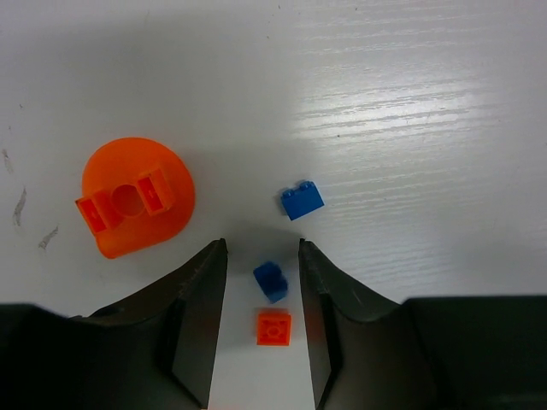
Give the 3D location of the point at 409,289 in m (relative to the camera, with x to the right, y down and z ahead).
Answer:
(0.064, 0.040, 0.161)

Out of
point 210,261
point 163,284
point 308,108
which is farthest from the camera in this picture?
point 308,108

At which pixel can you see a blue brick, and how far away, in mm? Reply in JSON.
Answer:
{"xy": [272, 279], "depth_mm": 148}

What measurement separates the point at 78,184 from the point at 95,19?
2.57 inches

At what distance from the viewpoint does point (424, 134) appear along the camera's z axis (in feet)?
0.461

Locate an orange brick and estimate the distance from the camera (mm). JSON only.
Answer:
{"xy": [273, 328], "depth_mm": 162}

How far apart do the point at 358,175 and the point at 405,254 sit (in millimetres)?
45

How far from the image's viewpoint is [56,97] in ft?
0.431

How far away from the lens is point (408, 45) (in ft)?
0.428

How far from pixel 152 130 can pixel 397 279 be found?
12.9cm

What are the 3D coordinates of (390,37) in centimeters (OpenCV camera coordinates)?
(4.4, -6.6, 12.9)

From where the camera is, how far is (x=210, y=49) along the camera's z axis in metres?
0.129

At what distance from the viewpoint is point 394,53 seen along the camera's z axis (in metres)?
0.131

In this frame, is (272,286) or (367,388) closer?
(367,388)

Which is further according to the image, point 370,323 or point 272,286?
point 272,286

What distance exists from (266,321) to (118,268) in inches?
2.88

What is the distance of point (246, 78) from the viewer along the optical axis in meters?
0.132

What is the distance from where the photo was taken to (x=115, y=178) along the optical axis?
0.137 m

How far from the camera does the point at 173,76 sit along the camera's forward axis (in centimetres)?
13.1
